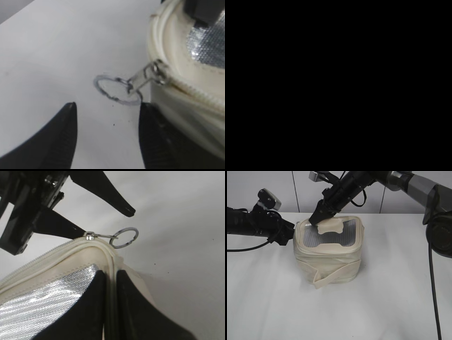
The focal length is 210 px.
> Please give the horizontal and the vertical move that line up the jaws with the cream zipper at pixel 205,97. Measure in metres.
0.032 meters to the right, 0.038 meters up.
